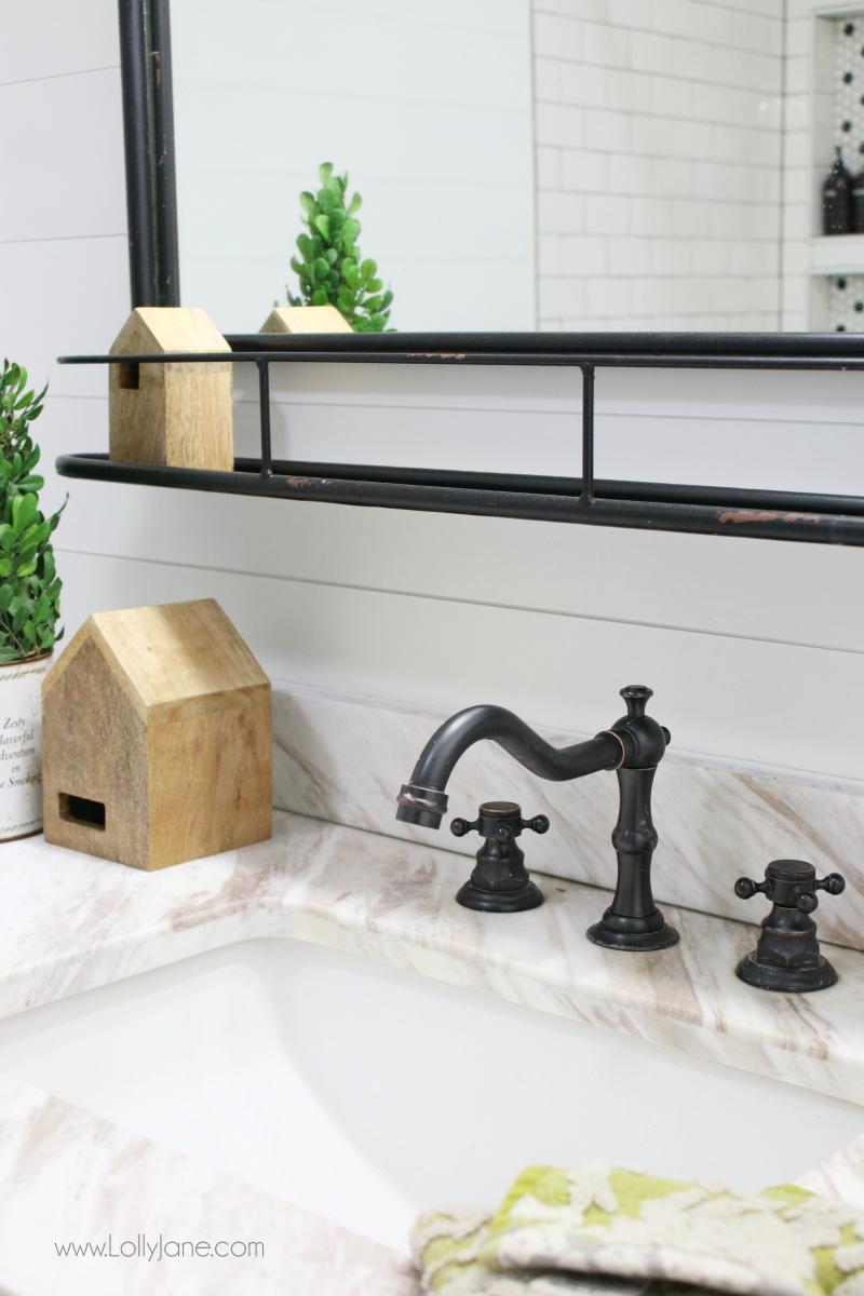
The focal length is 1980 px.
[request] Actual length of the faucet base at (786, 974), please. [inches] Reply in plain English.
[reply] At its longest, the faucet base at (786, 974) measures roughly 1.9 in.
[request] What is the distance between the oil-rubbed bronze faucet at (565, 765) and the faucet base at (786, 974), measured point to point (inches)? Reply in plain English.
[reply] The segment joining the oil-rubbed bronze faucet at (565, 765) and the faucet base at (786, 974) has a length of 5.8 in.
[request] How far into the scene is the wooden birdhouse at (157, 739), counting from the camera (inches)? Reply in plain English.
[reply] Along the camera's viewing axis, the wooden birdhouse at (157, 739) is 43.4 in out.
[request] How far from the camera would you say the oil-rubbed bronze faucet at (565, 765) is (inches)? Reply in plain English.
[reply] The estimated depth of the oil-rubbed bronze faucet at (565, 765) from the camera is 38.2 in.
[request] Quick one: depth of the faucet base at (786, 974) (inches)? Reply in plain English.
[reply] The camera is separated from the faucet base at (786, 974) by 38.0 in.
